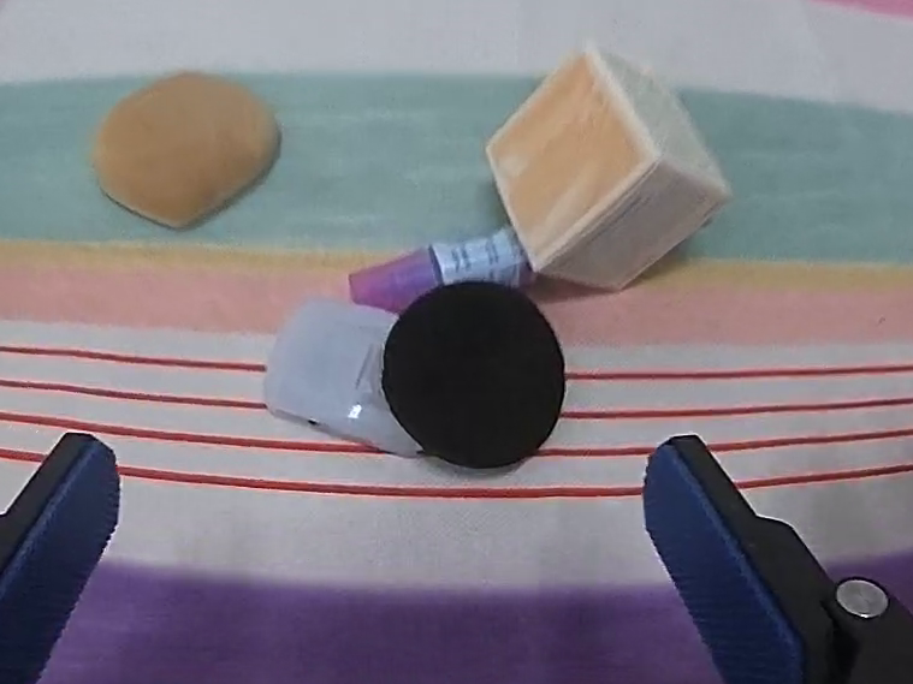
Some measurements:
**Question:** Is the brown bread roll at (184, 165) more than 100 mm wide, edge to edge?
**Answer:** No

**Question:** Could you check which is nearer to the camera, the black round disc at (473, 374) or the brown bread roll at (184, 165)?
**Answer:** The black round disc.

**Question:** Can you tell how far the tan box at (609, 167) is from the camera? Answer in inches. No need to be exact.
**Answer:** Maybe 7 in.

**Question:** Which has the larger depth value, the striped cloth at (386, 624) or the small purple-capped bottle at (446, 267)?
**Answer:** It would be the small purple-capped bottle.

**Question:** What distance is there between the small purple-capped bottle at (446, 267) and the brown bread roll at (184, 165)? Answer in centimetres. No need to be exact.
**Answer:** It's about 10 cm.

